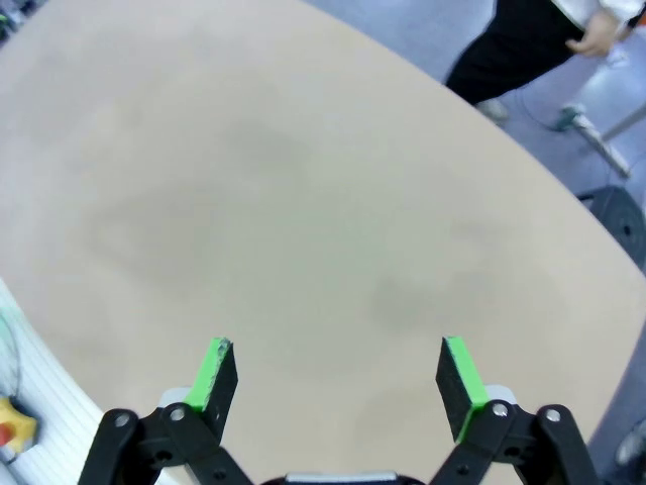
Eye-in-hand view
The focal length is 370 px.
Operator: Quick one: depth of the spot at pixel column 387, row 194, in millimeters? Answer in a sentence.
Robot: In camera coordinates, the spot at pixel column 387, row 194 has a depth of 399 millimeters.
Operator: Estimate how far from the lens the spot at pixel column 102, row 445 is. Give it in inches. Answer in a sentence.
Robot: The spot at pixel column 102, row 445 lies at roughly 2.9 inches from the camera.
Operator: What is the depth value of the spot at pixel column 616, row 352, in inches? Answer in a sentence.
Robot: The camera sees the spot at pixel column 616, row 352 at a depth of 14.8 inches.
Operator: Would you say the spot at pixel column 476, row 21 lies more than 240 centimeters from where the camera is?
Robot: no
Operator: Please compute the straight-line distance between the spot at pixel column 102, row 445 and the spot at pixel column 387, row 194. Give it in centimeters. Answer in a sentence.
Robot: The spot at pixel column 102, row 445 and the spot at pixel column 387, row 194 sit about 36.7 centimeters from each other.
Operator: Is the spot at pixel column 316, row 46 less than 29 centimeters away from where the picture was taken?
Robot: no
